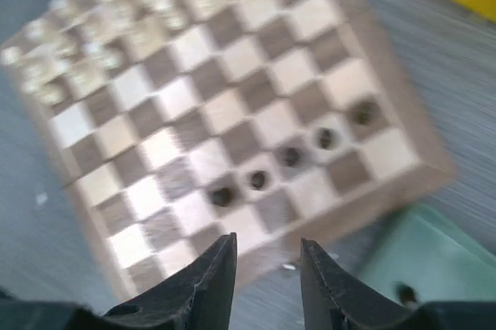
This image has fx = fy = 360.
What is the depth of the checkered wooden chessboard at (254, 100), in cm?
29.0
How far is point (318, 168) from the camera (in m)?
0.273
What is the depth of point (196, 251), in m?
0.290
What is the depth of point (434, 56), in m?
0.281
